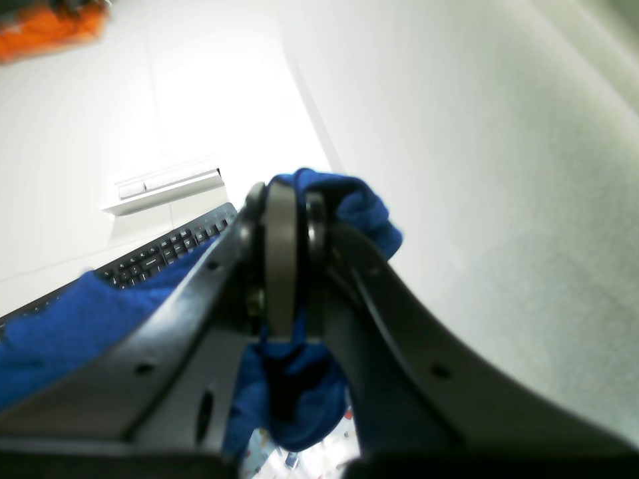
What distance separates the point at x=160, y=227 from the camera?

63.2cm

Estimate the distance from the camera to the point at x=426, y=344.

6.4cm

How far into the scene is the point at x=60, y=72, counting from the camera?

82.7cm

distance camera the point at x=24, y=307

57.6cm

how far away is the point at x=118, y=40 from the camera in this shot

86.1cm

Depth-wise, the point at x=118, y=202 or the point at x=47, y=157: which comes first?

the point at x=118, y=202

